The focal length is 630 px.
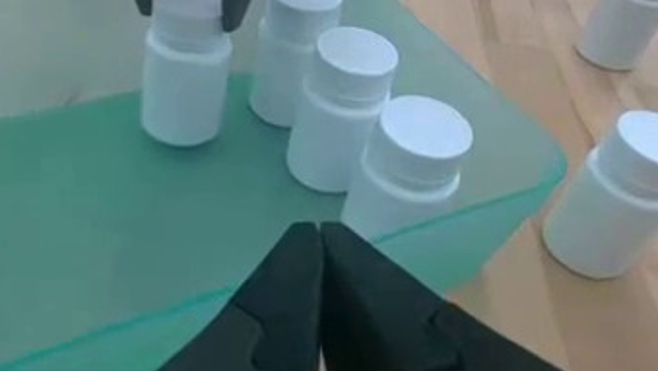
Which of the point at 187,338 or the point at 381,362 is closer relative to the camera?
the point at 381,362

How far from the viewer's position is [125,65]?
0.321m

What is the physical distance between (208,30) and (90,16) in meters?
0.069

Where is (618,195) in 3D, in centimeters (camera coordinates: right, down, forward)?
(11.7, 0.4, 27.4)

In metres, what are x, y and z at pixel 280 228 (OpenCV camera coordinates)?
(-0.023, 0.019, 0.287)

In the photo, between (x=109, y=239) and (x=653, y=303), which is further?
(x=653, y=303)

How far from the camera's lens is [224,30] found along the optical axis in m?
0.274

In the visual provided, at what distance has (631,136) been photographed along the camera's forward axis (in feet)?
0.884

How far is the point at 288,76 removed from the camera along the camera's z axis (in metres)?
0.310

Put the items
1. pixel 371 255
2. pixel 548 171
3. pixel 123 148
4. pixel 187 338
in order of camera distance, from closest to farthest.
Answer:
1. pixel 371 255
2. pixel 187 338
3. pixel 548 171
4. pixel 123 148

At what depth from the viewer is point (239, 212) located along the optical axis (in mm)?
289

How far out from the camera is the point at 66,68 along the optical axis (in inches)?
11.99

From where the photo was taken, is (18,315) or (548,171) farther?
(548,171)

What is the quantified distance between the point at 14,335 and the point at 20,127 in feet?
0.386

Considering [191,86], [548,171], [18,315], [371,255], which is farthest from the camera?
[191,86]

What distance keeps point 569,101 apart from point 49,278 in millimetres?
317

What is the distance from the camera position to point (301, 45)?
298mm

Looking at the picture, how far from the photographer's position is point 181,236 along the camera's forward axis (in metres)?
0.273

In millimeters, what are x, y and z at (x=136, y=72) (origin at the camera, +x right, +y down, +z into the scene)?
(-103, -60, 328)

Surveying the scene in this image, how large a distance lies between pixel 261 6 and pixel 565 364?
0.225m

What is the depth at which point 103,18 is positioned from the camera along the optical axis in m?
0.298

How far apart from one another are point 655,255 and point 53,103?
1.009ft

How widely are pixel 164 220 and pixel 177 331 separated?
99mm
